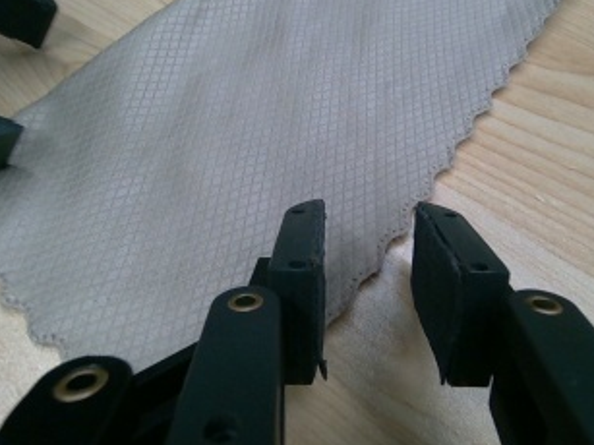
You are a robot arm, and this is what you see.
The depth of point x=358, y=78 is 15 centimeters.
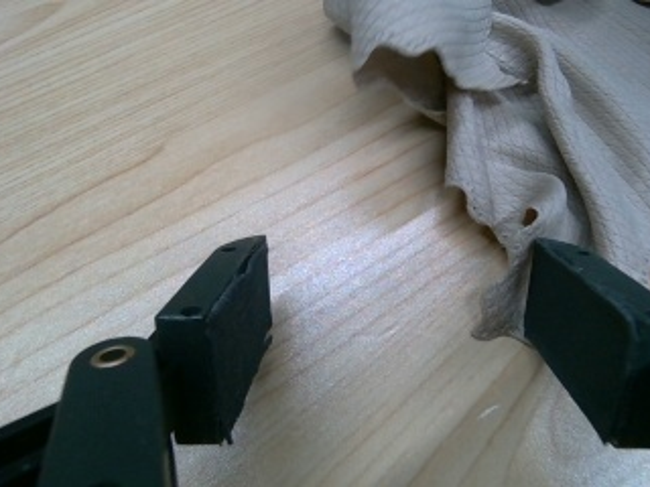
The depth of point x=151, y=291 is 11 centimeters.
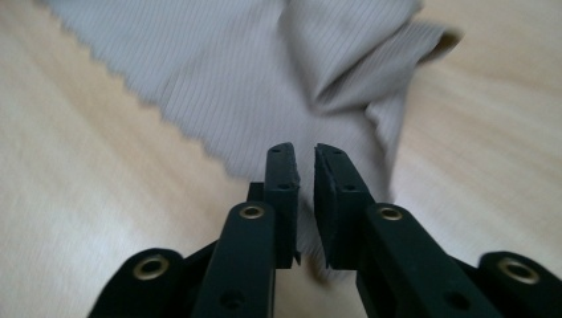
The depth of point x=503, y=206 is 14 centimeters.
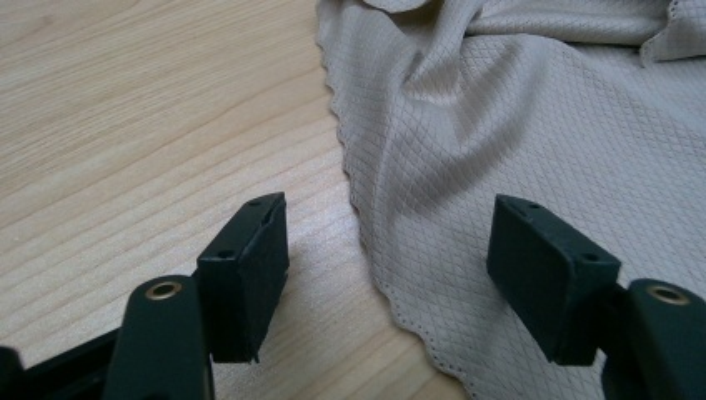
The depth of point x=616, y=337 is 6 centimeters.
